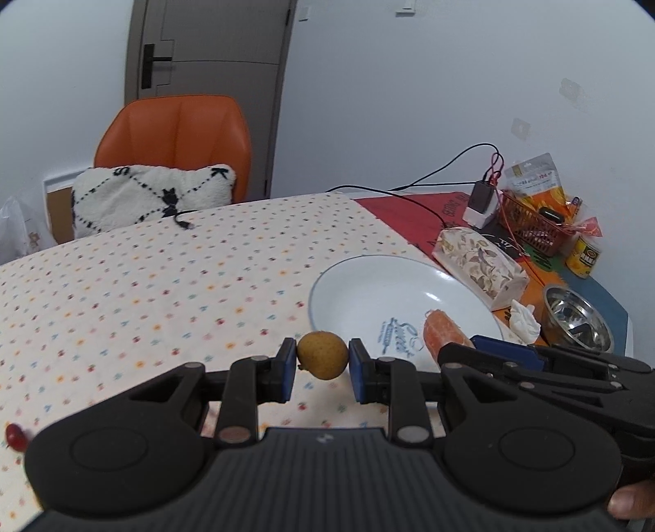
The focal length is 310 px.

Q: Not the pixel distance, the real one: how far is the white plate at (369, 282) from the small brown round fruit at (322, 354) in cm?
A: about 22.1 cm
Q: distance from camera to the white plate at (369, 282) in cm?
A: about 35.2 cm
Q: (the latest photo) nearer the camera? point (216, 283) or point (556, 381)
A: point (556, 381)
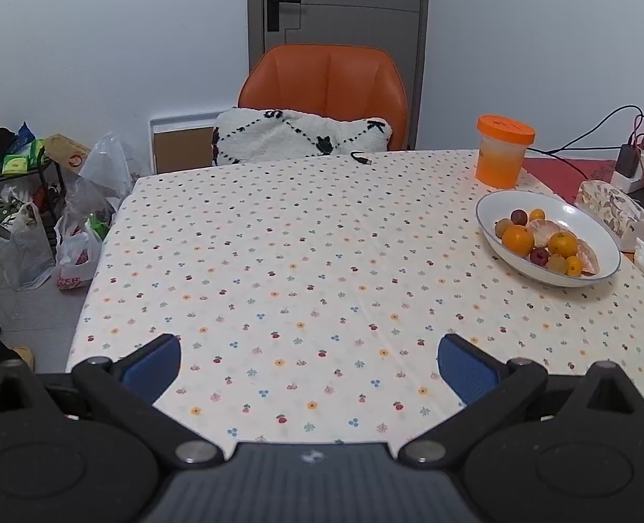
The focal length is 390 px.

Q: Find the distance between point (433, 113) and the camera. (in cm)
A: about 183.0 cm
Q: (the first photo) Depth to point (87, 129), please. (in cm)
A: about 103.2 cm
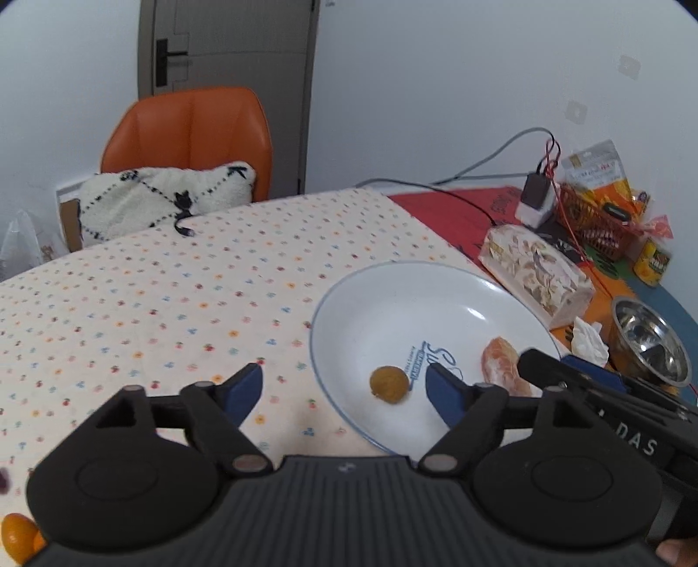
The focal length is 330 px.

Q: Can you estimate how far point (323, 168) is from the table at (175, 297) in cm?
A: about 148.6 cm
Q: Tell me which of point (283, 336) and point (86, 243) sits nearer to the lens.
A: point (283, 336)
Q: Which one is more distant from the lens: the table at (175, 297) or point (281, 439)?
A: the table at (175, 297)
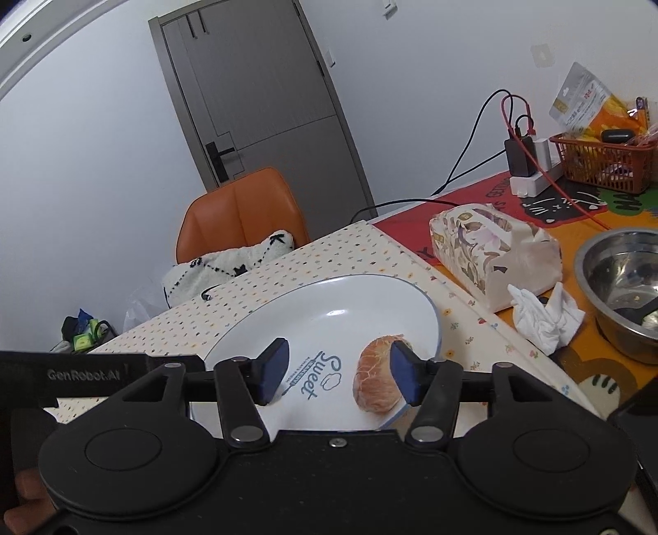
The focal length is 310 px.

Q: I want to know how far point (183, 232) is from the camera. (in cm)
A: about 95.7 cm
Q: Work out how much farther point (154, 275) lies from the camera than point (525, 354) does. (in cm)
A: about 143.8 cm
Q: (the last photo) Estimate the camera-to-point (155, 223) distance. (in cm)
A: about 154.1 cm
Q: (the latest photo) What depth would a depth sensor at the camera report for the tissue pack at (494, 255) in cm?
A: about 22.4 cm
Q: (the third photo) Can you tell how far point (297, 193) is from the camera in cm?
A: about 185.9 cm
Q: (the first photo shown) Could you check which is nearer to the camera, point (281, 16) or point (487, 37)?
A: point (487, 37)
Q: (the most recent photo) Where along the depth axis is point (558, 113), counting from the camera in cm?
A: about 43.5 cm
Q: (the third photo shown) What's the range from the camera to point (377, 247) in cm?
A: about 40.3 cm
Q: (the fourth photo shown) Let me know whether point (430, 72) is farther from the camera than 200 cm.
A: no
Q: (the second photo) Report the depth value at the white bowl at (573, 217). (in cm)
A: about 48.1 cm
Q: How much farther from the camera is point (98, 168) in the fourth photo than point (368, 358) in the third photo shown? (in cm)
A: 106.7 cm
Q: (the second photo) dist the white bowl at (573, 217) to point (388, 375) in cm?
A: about 38.6 cm
